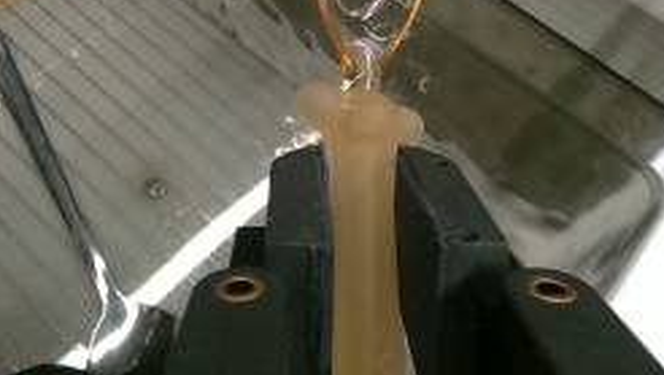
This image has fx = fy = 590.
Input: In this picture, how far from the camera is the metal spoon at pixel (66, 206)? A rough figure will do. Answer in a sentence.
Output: Its depth is about 208 mm.
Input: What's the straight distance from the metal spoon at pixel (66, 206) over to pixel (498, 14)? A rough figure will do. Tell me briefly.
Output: Straight line: 162 mm.
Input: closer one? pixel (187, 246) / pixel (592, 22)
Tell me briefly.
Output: Pixel (187, 246).
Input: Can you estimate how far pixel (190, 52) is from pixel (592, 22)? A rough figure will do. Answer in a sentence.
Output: I get 202 mm.
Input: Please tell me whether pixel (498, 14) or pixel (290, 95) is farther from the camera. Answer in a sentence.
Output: Pixel (290, 95) is farther.
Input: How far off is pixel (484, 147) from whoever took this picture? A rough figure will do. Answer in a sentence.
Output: The depth is 205 mm.
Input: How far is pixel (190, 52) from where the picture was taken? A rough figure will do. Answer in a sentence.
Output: The depth is 247 mm.
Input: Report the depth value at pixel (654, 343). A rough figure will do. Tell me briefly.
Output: Around 224 mm.
